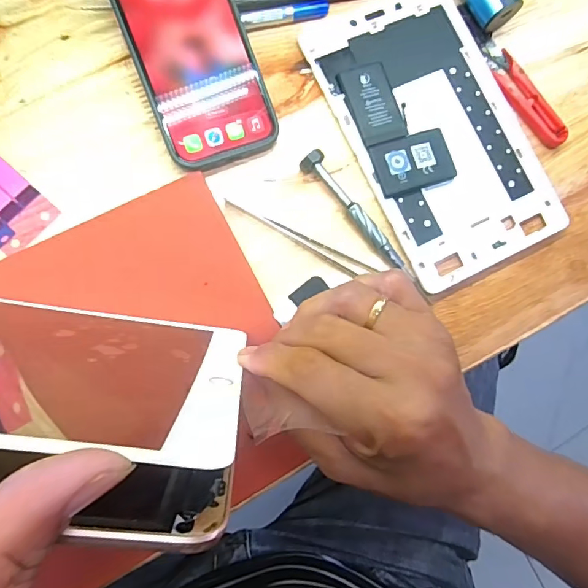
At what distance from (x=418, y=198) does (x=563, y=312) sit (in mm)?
132

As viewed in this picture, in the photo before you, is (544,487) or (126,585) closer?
(544,487)

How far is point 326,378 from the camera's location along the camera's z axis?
19.2 centimetres

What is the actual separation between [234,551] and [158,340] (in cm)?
27.9

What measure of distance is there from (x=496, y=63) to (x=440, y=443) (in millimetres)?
285

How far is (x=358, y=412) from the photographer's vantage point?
184 mm

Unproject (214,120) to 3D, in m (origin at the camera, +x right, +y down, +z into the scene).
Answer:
(-0.051, -0.112, 0.293)

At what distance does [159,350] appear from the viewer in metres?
0.23

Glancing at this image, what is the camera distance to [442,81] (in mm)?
323

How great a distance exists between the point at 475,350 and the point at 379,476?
0.14 metres

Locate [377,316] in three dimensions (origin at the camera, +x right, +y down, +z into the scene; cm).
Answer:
(3.9, 1.0, 21.1)

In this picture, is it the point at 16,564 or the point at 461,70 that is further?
the point at 461,70

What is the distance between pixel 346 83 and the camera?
1.030 feet

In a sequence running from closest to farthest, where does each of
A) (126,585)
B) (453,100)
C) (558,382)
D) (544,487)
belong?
(544,487), (453,100), (126,585), (558,382)

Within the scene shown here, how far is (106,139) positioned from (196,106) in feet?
0.21

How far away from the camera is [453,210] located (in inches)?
12.43

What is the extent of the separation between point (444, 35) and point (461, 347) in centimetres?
22.7

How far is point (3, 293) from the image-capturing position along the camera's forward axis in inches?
10.73

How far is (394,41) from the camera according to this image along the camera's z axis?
1.059 feet

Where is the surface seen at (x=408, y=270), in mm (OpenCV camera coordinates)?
(78, -16, 309)

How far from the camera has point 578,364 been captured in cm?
106.4

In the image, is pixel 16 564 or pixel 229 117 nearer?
pixel 16 564

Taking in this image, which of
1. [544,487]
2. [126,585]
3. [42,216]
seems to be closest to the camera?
[544,487]
